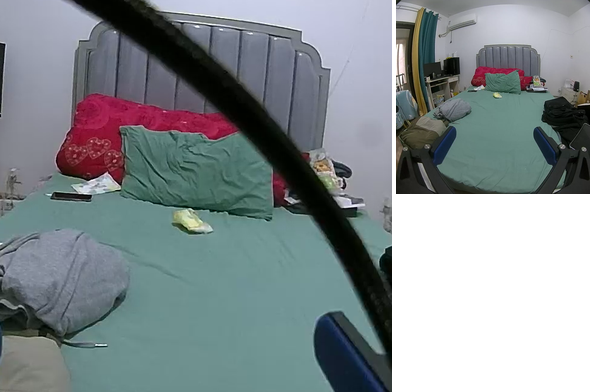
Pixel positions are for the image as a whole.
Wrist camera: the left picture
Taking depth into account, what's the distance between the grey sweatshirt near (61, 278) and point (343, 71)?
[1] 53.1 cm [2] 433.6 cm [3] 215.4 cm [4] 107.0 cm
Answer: 3
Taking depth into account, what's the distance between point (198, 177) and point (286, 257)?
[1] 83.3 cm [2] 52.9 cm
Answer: 2
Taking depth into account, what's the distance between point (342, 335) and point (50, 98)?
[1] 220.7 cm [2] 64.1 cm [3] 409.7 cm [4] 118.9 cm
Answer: 1
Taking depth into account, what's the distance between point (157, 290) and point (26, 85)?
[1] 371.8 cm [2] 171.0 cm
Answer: 2
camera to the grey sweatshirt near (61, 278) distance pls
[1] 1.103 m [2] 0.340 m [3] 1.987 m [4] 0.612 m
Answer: 4
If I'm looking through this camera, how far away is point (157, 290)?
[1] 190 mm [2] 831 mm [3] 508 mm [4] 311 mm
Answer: 2
